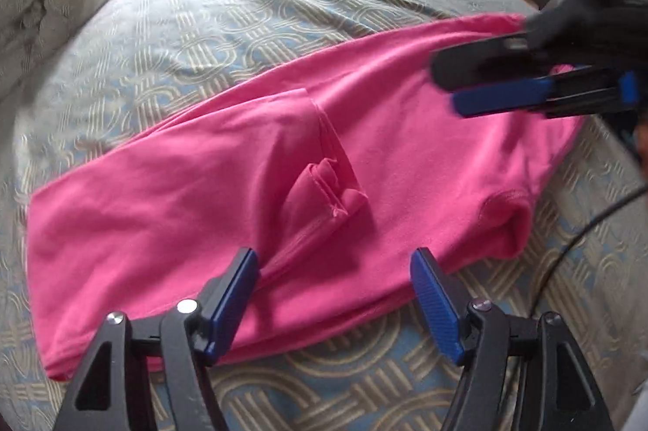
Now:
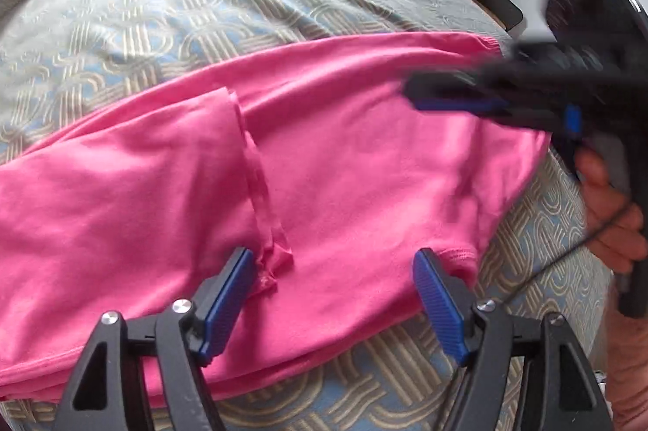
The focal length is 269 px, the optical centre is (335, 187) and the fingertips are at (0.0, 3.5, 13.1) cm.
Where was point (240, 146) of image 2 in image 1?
[316, 126]
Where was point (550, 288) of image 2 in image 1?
[608, 243]
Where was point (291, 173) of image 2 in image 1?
[361, 143]
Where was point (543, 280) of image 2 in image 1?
[601, 234]
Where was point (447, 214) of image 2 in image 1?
[499, 167]
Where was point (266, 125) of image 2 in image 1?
[334, 109]
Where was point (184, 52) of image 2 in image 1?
[248, 61]
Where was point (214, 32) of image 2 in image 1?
[272, 42]
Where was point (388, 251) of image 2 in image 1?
[451, 201]
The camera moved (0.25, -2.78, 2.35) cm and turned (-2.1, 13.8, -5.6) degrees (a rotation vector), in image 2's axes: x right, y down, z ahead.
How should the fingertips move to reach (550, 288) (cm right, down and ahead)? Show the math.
Same point in image 1: (608, 243)
Lens distortion: too large to triangulate
Depth by eye ≈ 18.8 cm
Right of the camera ≈ 21.4 cm
Down from the camera ≈ 10.1 cm
Offset = (right, down, depth) − fingertips = (21.4, 10.1, 18.8) − (0.0, 3.5, 13.1) = (21.4, 6.6, 5.7) cm
Between the fingers? no
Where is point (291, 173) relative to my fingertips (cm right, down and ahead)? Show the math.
Same point in image 1: (361, 143)
Lens distortion: small
With the camera's turn undone = (361, 143) rotated by (2.1, -13.8, 5.6) degrees = (301, 132)
Disparity in y = 132 − 173 = -41 px
Pixels from centre = 132 − 187 = -55 px
Depth = (focal length × move down − pixels from centre × move ahead) ÷ disparity = (269 × (-2.78) − (-55) × 2.35) ÷ (-41) = (-747.82 − (-129.25)) ÷ (-41) = -618.57 ÷ (-41) = 15.1 cm
Right of the camera = (x − centre x) × depth ÷ focal length = (291 − 335) × 15.1 ÷ 269 = -2.5 cm
Down from the camera = (y − centre y) × depth ÷ focal length = (173 − 187) × 15.1 ÷ 269 = -0.8 cm
Offset = (right, down, depth) − fingertips = (-2.5, -0.8, 15.1) − (0.0, 3.5, 13.1) = (-2.5, -4.3, 2.0) cm
Between the fingers? no
